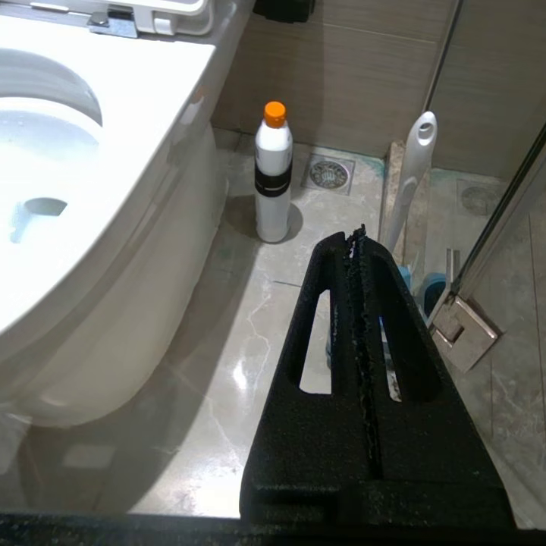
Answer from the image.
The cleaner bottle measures 5.9 centimetres across.
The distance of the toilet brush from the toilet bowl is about 50.4 centimetres.
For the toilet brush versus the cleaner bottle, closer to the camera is the toilet brush.
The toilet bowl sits 61.7 centimetres from the camera.
